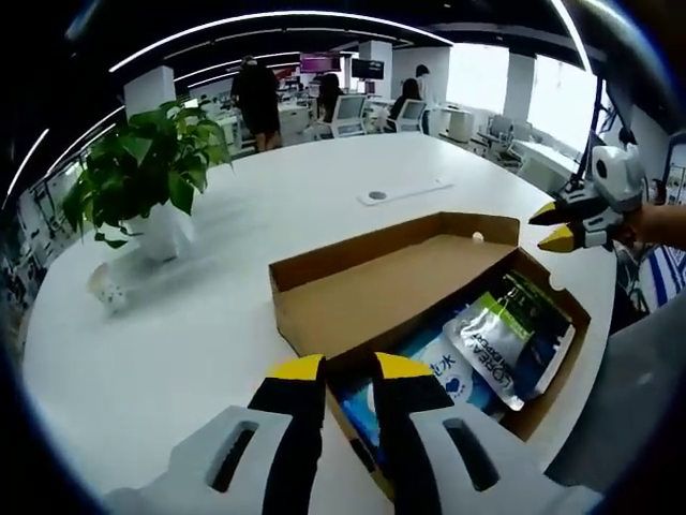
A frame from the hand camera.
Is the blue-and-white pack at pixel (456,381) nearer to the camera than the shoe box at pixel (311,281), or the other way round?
The blue-and-white pack
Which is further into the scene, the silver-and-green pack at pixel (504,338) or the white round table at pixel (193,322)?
The white round table
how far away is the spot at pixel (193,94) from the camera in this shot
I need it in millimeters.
Approx. 3708 mm
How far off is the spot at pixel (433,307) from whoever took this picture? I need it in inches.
Approx. 7.5 in
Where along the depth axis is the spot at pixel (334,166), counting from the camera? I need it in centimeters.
Approx. 66.7 cm
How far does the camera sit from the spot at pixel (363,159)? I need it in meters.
Approx. 0.718 m
